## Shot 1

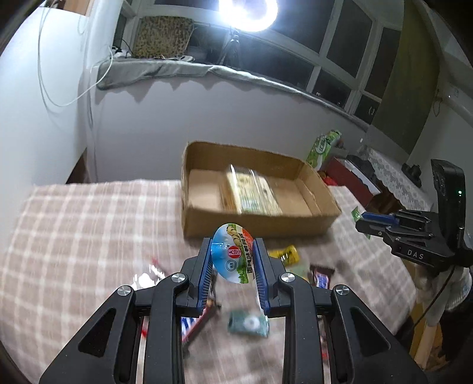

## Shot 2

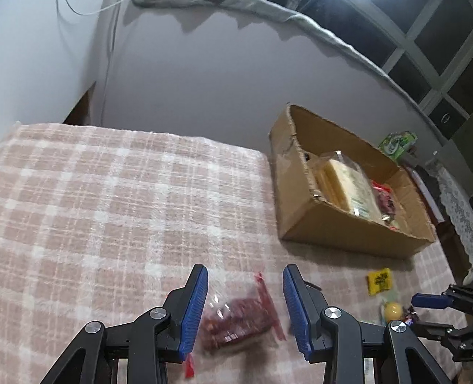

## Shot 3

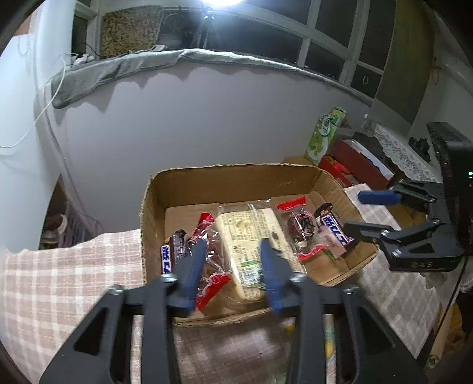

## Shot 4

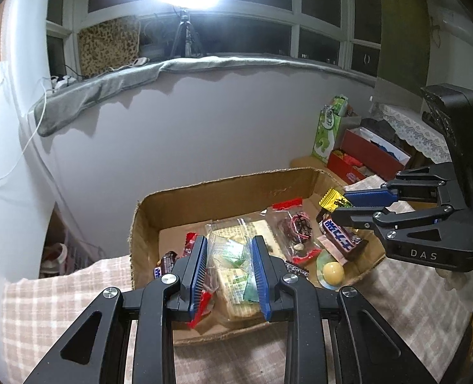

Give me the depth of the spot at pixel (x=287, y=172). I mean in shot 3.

26.3 centimeters from the camera.

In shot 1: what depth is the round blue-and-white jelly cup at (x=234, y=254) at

Around 10.9 centimeters.

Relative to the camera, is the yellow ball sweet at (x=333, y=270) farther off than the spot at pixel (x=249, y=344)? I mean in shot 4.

yes

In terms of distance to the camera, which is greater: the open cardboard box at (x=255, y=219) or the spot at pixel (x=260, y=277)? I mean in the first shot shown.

The open cardboard box at (x=255, y=219), by depth.

